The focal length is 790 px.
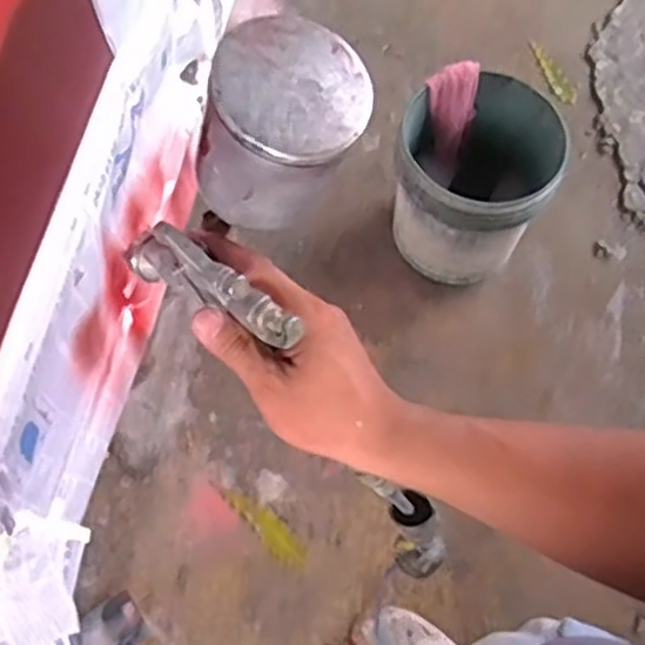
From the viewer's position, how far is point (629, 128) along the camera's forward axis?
1927 mm

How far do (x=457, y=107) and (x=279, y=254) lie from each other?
1.518 ft

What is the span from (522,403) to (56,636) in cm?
99.0

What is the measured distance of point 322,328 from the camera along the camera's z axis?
0.432m

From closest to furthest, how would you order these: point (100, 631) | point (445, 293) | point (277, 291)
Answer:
1. point (277, 291)
2. point (100, 631)
3. point (445, 293)

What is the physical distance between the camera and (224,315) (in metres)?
0.432

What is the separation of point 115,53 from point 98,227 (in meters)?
0.236

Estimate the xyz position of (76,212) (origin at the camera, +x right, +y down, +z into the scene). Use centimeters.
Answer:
(-30.7, -13.8, 99.3)

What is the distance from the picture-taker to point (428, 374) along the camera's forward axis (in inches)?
62.11

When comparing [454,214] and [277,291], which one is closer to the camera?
[277,291]

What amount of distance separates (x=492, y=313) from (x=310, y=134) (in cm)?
134.3

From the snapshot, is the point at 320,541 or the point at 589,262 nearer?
the point at 320,541

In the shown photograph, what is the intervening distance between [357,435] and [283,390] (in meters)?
0.046

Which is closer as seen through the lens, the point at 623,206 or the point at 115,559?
the point at 115,559

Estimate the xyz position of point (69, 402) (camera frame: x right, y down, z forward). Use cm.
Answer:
(-34.4, 10.9, 107.9)

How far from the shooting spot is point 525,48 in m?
2.050

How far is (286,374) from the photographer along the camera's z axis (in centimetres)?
42.5

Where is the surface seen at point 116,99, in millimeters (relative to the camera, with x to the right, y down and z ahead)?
(-278, -302, 1076)

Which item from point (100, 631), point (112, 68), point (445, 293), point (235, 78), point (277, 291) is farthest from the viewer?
point (445, 293)

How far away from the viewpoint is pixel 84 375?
43.60 inches

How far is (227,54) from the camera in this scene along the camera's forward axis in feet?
1.224

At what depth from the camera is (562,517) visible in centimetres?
41.5

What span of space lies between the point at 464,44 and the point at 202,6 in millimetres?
928
